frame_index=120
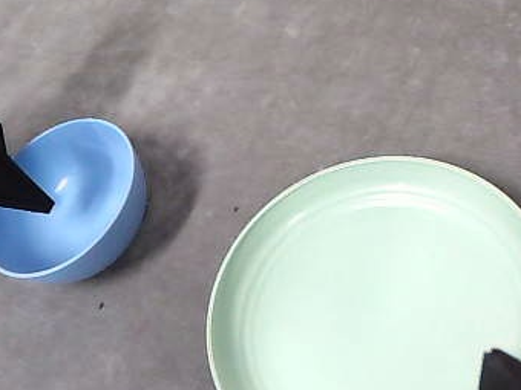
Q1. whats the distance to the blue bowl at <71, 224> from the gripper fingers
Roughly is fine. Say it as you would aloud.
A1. Forty-five centimetres.

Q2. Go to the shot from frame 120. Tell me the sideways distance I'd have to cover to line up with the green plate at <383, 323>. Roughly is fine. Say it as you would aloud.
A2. Right nine centimetres.

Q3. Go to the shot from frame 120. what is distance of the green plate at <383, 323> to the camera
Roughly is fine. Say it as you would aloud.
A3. Forty centimetres.

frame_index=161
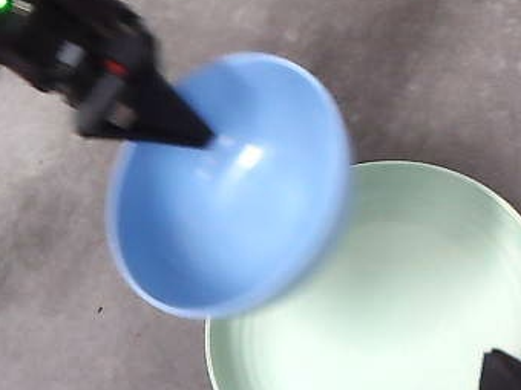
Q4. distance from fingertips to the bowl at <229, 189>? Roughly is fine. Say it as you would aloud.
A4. Twenty-eight centimetres.

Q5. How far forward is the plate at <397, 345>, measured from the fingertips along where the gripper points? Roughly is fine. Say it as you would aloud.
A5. Twenty-four centimetres.

